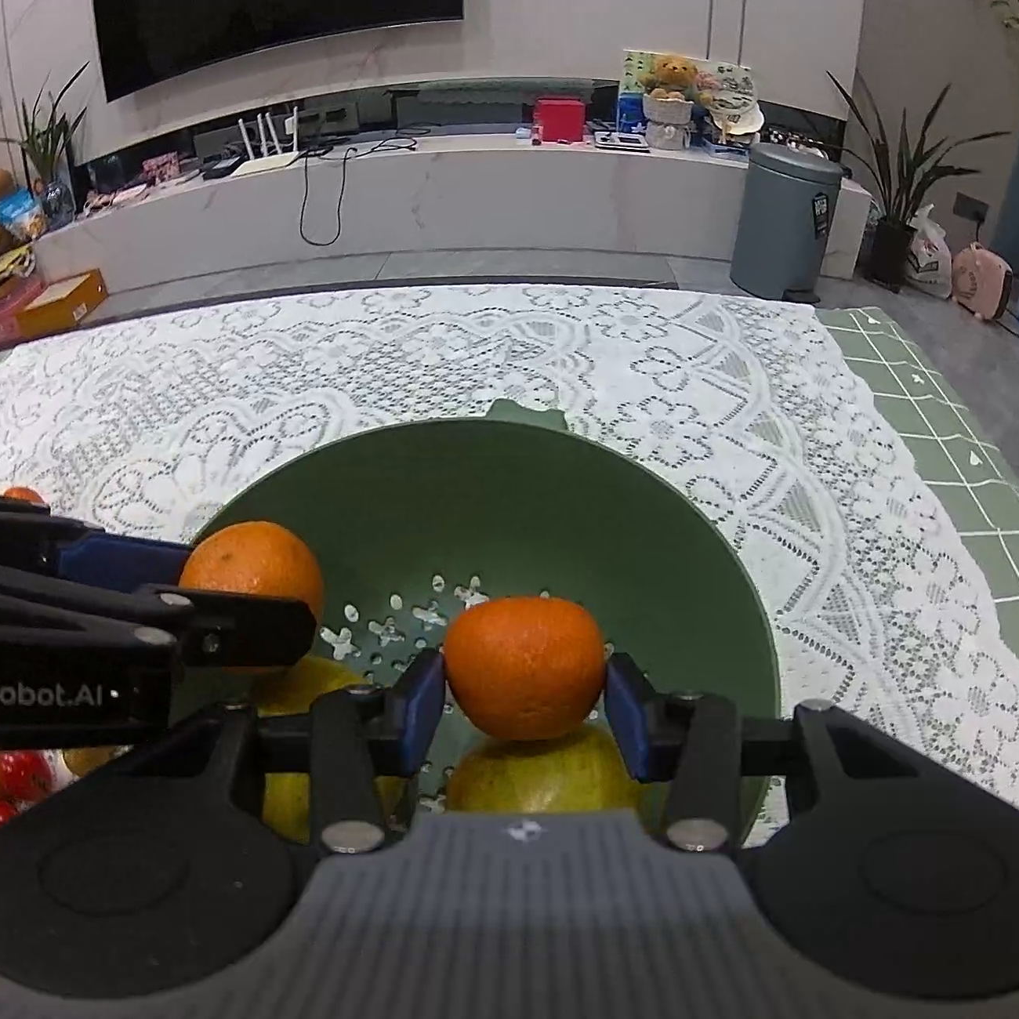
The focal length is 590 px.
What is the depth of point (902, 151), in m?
1.252
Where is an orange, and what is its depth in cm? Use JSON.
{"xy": [524, 663], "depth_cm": 13.2}
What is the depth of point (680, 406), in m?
0.367
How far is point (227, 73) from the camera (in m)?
1.248
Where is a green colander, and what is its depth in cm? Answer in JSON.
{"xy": [419, 521], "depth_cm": 24.3}
